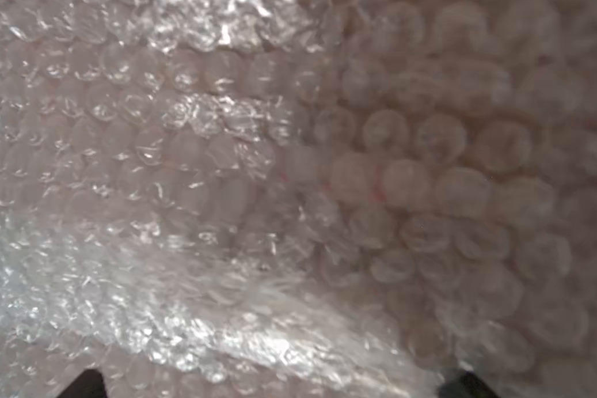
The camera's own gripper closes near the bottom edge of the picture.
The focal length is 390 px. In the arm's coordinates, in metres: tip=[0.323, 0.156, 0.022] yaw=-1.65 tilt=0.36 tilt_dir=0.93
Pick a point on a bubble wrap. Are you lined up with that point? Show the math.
Bubble wrap: at (277, 122)
Spot straight below the gripper: (293, 359)
Offset right in the picture ≈ -0.005 m
Offset up in the picture ≈ 0.060 m
Picture right, in the arm's axes = (cos(yaw), sin(yaw)) = (cos(-1.65), sin(-1.65)) = (-0.079, -0.997)
Picture up, in the arm's axes = (-sin(yaw), cos(yaw)) = (0.997, -0.079)
Move = offset right × picture right + offset up × picture up = -0.005 × (-0.079, -0.997) + 0.060 × (0.997, -0.079) = (0.060, 0.000) m
Goal = tip + move = (0.323, 0.156) + (0.060, 0.000) = (0.383, 0.156) m
Length of the move = √(0.060² + 0.000²) = 0.060 m
Lined up (within 0.02 m)? 0.060 ≥ 0.02, so no
